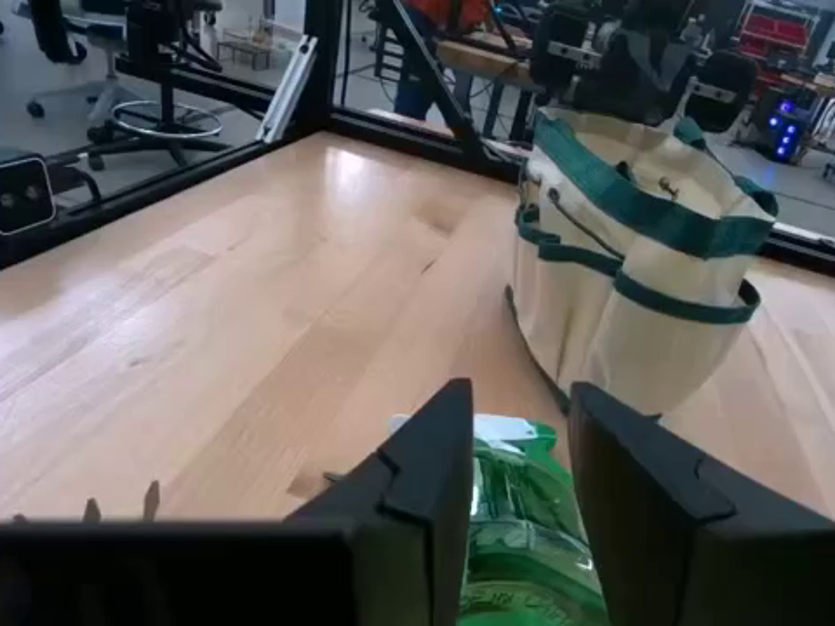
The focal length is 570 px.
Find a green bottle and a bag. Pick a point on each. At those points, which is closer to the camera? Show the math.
Green bottle: at (533, 585), depth ≈ 18.8 cm
Bag: at (641, 225), depth ≈ 27.2 cm
Compare the depths: 18.8 < 27.2
Closer: green bottle
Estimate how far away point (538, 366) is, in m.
0.381
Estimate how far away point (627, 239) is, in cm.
28.0
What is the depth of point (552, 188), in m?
0.339
